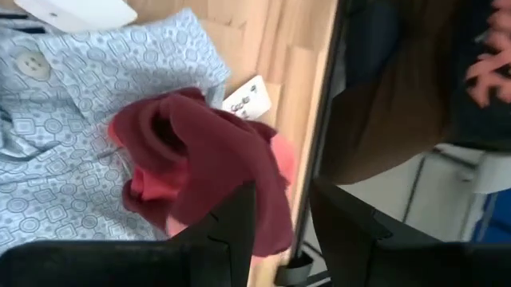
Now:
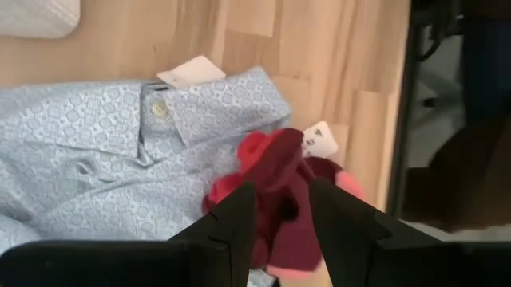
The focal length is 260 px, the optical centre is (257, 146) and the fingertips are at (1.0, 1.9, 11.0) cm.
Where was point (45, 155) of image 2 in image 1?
out of view
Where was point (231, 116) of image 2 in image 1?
[154, 80]
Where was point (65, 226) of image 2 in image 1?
out of view
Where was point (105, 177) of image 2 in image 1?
out of view
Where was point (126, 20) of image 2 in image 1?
out of view
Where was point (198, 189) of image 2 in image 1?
[114, 176]
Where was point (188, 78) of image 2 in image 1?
[78, 15]
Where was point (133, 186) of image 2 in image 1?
[4, 188]
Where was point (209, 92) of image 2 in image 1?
[123, 46]
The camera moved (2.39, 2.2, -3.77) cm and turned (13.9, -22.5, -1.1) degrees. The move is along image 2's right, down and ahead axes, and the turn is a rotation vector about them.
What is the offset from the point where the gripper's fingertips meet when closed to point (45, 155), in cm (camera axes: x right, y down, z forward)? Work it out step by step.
In image 1: out of view, so can't triangulate
Depth by eye ≈ 17.3 cm
Right of the camera ≈ -14.4 cm
Down from the camera ≈ 0.7 cm
Offset = (right, down, depth) - fingertips = (-14.4, 0.7, 17.3) - (1.0, 1.9, 11.0) = (-15.4, -1.2, 6.3) cm
Between the fingers? no
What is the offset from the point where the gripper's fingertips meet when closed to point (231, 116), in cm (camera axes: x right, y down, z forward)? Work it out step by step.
In image 1: (154, 80)
Lens distortion: small
Without the rotation = (154, 80) rotated by (-13.9, 22.5, 1.1) degrees = (263, 147)
Shift in x = 263 - 231 = 32 px
Pixels from centre = 263 - 257 = 6 px
Depth = (focal length × move right - pixels from centre × move ahead) / shift = (260 × 2.39 - 6 × (-3.77)) / 32 = (621.4 - (-22.62)) / 32 = 644.02 / 32 = 20.1 cm
Right of the camera = (x - centre x) × depth / focal length = (231 - 257) × 20.1 / 260 = -2.0 cm
Down from the camera = (y - centre y) × depth / focal length = (116 - 146) × 20.1 / 260 = -2.3 cm
Offset = (right, down, depth) - fingertips = (-2.0, -2.3, 20.1) - (1.0, 1.9, 11.0) = (-3.0, -4.2, 9.1) cm
Between the fingers? no
